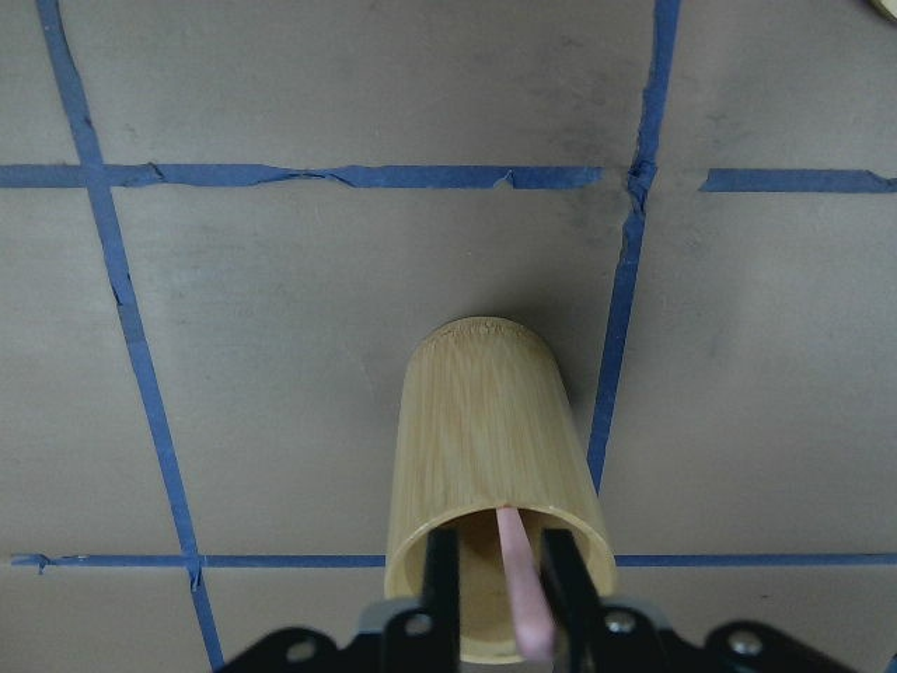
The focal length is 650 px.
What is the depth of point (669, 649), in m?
0.111
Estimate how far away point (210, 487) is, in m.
0.366
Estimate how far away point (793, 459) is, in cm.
36.0
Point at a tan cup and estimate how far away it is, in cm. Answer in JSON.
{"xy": [487, 435], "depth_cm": 23.2}
